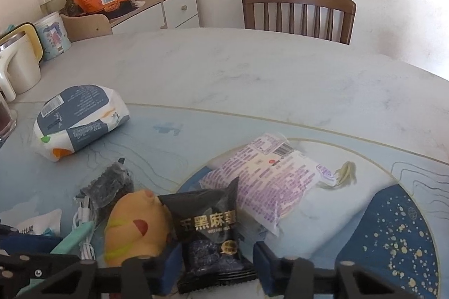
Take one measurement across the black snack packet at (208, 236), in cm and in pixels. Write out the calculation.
Physical span ≈ 6.5 cm
Edge pixels: (199, 190), (219, 285)
Span in pixels = √((219 - 199)² + (285 - 190)²) = 97 px
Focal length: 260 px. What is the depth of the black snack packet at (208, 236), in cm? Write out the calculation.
Distance from the camera = focal length · physical span / span in pixels = 260 · 6.5 / 97 = 17.4 cm
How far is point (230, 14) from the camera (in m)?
0.99
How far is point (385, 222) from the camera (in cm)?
19.0
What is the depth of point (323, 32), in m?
0.88
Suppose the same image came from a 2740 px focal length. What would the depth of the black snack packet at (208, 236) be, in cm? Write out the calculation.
Distance from the camera = focal length · physical span / span in pixels = 2740 · 6.5 / 97 = 183.6 cm
